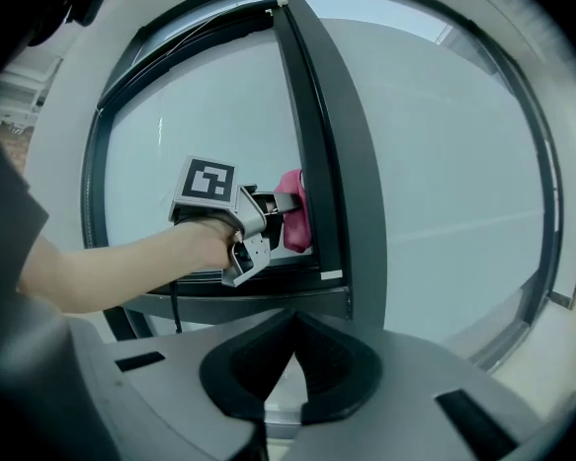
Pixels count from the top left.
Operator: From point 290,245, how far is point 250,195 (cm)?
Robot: ~10.9 centimetres
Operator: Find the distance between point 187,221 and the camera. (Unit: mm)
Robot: 161 millimetres, roughly.
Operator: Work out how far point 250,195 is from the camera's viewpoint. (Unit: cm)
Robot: Maybe 19.7 centimetres.
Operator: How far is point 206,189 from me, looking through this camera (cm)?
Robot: The camera is 15.1 centimetres from point 206,189.
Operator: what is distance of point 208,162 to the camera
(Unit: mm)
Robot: It's 159 millimetres away.
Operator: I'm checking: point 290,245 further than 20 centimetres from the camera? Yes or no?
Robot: yes
